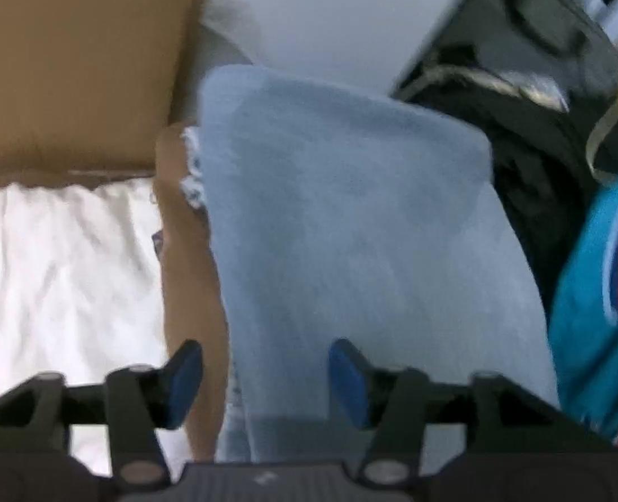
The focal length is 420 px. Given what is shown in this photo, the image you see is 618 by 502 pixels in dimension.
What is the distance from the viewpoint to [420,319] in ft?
0.659

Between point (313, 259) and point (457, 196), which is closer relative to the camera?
point (313, 259)

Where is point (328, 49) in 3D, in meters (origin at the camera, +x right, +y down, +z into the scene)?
(0.019, -0.162, 0.304)

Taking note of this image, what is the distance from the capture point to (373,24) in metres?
0.292

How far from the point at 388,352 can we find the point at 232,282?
0.250ft

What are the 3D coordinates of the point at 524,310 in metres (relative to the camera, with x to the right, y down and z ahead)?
(0.147, 0.040, 0.252)

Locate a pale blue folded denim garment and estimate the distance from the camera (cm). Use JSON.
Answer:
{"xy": [359, 237], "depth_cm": 20.7}

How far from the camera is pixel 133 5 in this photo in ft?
0.584

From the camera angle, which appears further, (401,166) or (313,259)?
(401,166)

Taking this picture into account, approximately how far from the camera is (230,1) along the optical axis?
24.2 cm

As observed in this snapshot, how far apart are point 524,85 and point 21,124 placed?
1.908ft

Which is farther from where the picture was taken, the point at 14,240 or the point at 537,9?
the point at 537,9

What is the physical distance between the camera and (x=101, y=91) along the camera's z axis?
0.772 ft

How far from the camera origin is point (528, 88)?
47.7 cm

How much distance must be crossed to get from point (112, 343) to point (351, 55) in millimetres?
293

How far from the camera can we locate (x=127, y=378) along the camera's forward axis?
0.083m

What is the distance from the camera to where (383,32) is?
11.84 inches

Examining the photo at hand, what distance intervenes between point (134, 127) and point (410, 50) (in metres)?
0.240
